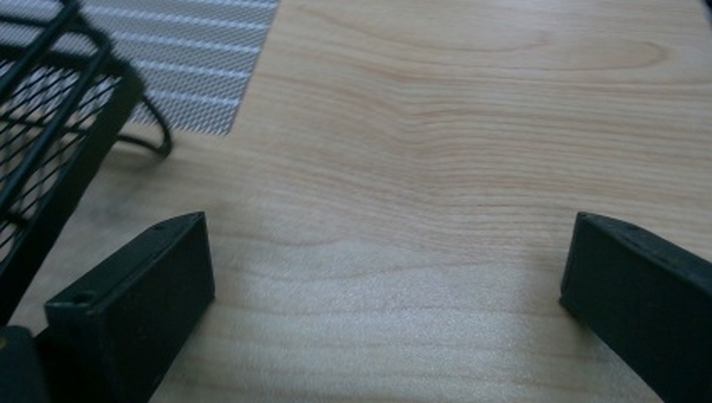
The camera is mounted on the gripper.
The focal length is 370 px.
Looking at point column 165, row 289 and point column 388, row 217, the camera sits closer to point column 165, row 289.
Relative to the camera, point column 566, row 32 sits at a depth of 14.0 cm.
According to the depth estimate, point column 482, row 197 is 10.9 cm from the camera.
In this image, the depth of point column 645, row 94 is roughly 12.7 cm.
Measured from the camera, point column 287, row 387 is 8.7 cm away.
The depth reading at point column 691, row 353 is 5.8 cm.
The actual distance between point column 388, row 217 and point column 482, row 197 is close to 2.9 cm.
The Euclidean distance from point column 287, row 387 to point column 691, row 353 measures 7.8 cm.
